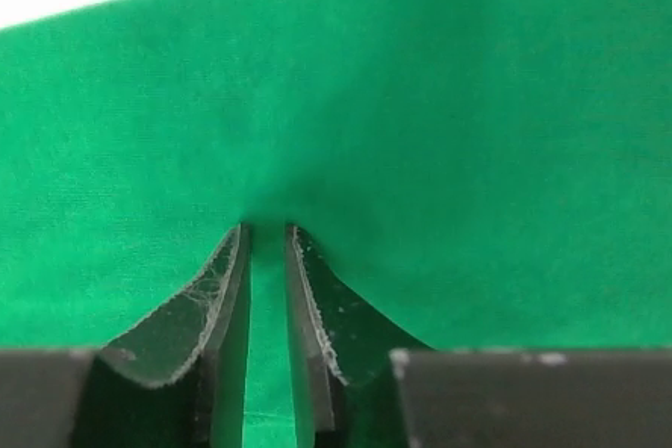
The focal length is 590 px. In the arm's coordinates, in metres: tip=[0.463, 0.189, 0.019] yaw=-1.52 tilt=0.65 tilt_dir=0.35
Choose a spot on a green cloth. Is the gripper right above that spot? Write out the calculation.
Green cloth: at (504, 111)
Where the gripper would land: (269, 239)
Error right in the image ≈ 0.054 m
Error up in the image ≈ 0.035 m
Image right, in the arm's axes = (cos(yaw), sin(yaw)) = (cos(-1.52), sin(-1.52)) = (0.051, -0.999)
Image up, in the arm's axes = (-sin(yaw), cos(yaw)) = (0.999, 0.051)
Move = error right × image right + error up × image up = 0.054 × (0.051, -0.999) + 0.035 × (0.999, 0.051) = (0.038, -0.052) m
Target = tip + move = (0.463, 0.189) + (0.038, -0.052) = (0.501, 0.137) m
Distance to move = √(0.038² + (-0.052)²) = 0.064 m
Lined up (within 0.02 m)? 0.064 ≥ 0.02, so no
